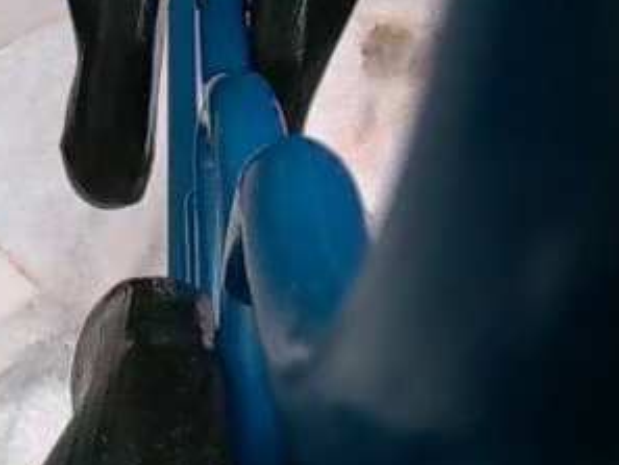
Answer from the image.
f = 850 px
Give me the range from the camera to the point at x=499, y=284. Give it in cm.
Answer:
8 centimetres
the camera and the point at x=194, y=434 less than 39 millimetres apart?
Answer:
No
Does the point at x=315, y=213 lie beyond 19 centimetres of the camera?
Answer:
No
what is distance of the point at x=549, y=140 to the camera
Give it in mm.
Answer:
67 millimetres
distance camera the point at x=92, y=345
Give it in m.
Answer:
0.08 metres
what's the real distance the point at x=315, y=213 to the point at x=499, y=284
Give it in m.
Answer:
0.02 metres
